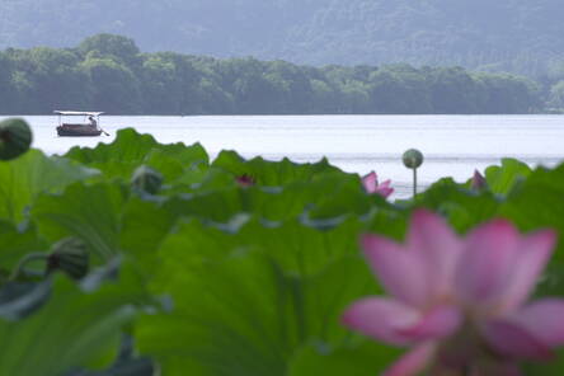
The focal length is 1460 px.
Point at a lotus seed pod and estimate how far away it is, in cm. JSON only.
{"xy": [69, 258], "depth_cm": 310.4}
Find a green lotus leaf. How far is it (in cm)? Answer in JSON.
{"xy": [22, 182], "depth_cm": 337.5}
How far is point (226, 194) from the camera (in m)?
3.169
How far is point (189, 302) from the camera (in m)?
3.011
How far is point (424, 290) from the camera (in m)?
2.927
